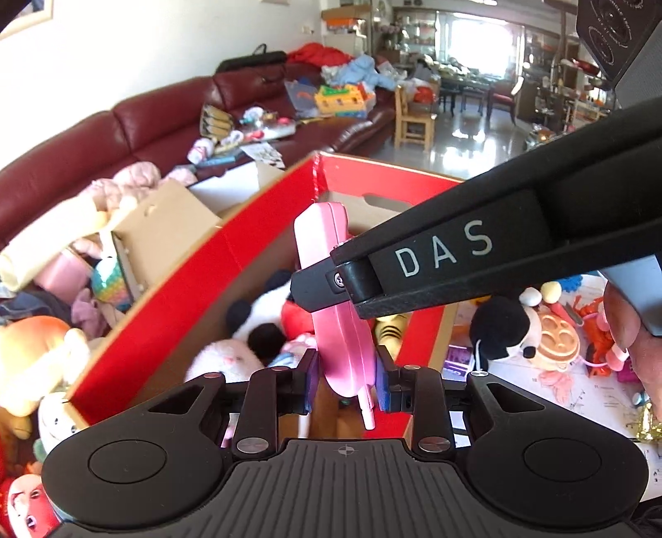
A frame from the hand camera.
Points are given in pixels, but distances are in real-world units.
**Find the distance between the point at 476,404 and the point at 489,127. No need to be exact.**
roughly 4.5 meters

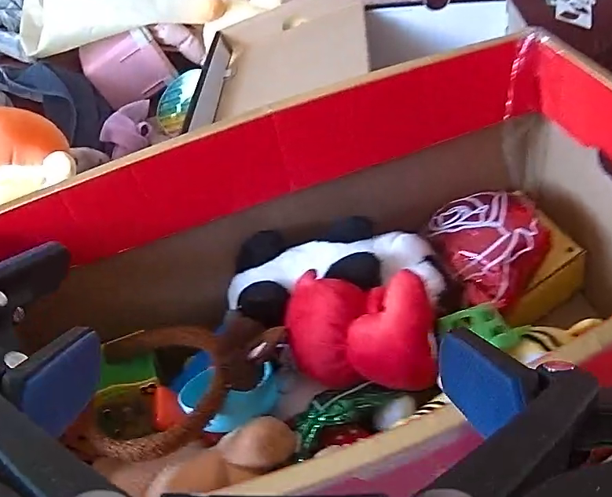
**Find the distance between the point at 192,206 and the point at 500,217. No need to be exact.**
roughly 0.2 meters

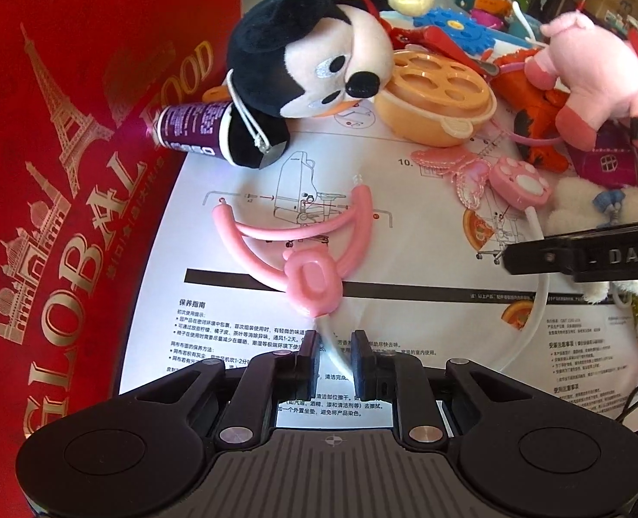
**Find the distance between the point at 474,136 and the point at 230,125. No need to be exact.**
roughly 0.2 meters

